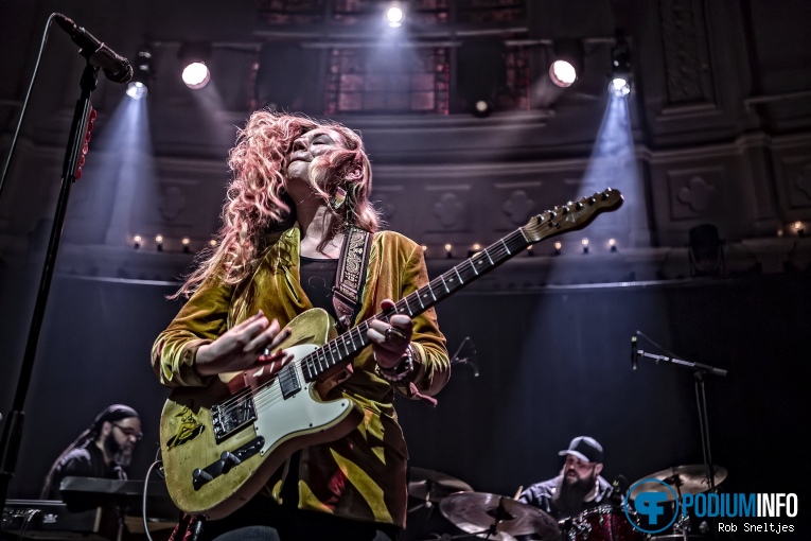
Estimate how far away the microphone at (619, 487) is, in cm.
547.9
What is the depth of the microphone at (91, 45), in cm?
270.3
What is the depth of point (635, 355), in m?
6.48
